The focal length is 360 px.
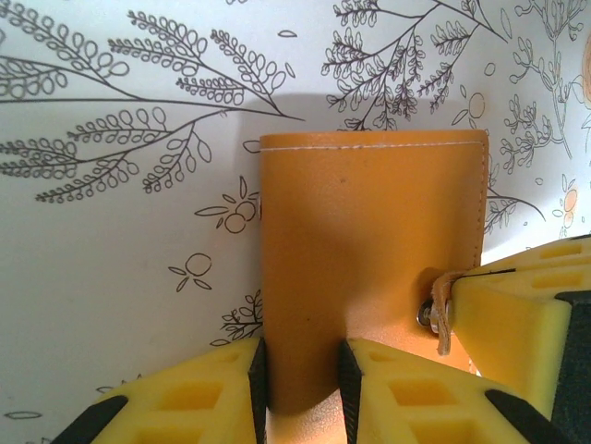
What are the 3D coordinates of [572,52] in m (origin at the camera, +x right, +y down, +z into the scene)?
(0.118, -0.073, 0.154)

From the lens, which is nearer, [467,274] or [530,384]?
[530,384]

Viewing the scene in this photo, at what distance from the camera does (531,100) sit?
0.144 m

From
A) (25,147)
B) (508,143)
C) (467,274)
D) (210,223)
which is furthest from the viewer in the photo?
(508,143)

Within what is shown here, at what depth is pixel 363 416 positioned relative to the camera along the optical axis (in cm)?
6.9

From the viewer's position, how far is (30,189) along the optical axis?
0.064m

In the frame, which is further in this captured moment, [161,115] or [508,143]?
[508,143]

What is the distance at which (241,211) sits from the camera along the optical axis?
8.7 centimetres

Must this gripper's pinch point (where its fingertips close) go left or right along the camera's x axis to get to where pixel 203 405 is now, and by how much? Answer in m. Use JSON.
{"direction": "left", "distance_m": 0.021}

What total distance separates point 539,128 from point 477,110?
0.045 m

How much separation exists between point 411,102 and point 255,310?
3.02 inches

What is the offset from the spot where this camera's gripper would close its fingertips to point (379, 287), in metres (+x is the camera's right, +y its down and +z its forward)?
(0.019, -0.018, 0.000)

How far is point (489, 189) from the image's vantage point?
13.9 cm

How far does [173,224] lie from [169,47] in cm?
3.6

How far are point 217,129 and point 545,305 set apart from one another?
0.253ft

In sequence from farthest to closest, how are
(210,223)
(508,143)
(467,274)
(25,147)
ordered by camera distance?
(508,143)
(467,274)
(210,223)
(25,147)

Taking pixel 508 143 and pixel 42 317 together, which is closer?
pixel 42 317

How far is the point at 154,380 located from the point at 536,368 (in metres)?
0.077

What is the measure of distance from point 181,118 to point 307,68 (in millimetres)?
34

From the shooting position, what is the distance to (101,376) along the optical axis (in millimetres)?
77

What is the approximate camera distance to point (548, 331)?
2.78 inches

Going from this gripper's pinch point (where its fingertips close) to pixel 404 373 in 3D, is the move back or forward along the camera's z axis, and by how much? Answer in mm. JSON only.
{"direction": "back", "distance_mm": 23}

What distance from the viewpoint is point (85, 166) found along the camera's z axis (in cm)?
6.8

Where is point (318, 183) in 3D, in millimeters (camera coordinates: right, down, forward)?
(4, -9, 79)

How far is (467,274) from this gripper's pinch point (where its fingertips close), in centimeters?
5.2

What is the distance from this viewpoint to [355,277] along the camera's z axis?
8.9cm

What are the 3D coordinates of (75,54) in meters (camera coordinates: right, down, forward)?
(-0.040, -0.030, 0.064)
